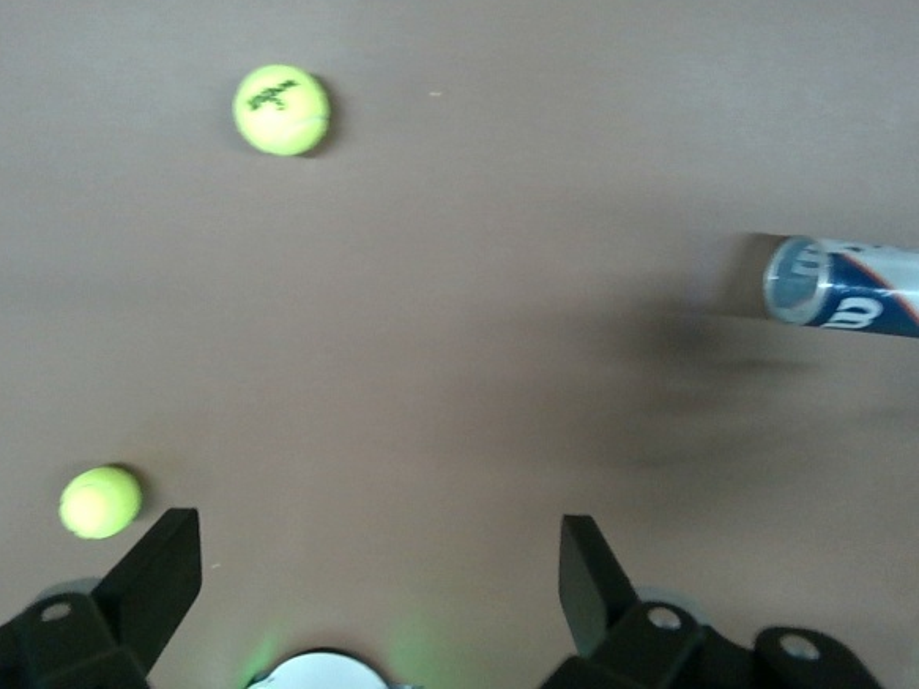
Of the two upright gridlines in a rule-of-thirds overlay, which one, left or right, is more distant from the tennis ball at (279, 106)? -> right
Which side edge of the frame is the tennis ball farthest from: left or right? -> right
